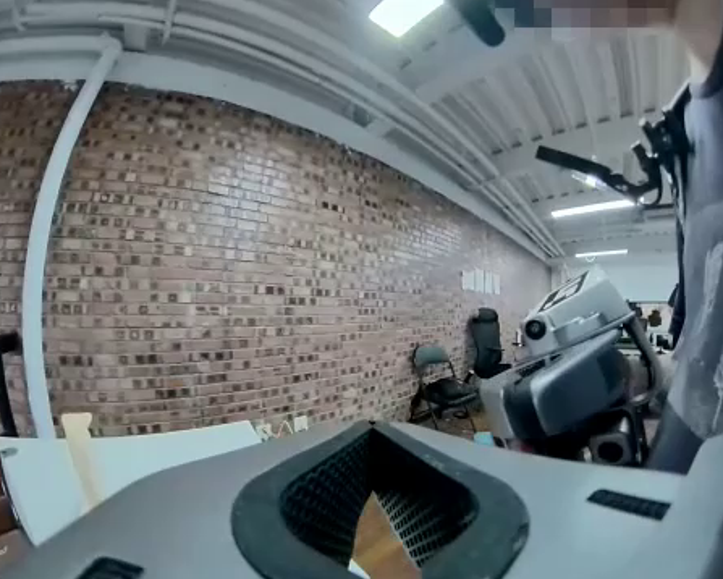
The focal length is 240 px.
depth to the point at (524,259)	4.12 m
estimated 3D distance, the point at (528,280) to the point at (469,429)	3.55 m
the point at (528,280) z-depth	4.20 m
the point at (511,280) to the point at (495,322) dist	1.37 m
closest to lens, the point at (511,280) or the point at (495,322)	The point at (495,322)
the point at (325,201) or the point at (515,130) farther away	The point at (515,130)
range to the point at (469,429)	1.87 m
